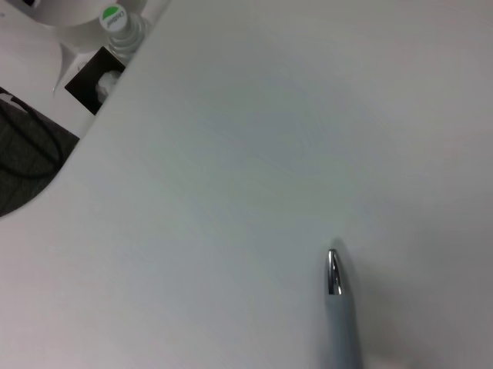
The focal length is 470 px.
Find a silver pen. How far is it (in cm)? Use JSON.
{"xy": [341, 314], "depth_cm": 18.0}
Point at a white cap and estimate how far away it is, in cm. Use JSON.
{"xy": [113, 18], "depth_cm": 51.9}
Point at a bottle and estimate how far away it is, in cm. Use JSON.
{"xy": [127, 28], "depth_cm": 53.5}
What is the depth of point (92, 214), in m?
0.184
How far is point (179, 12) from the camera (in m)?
0.183
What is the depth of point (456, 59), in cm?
18.3
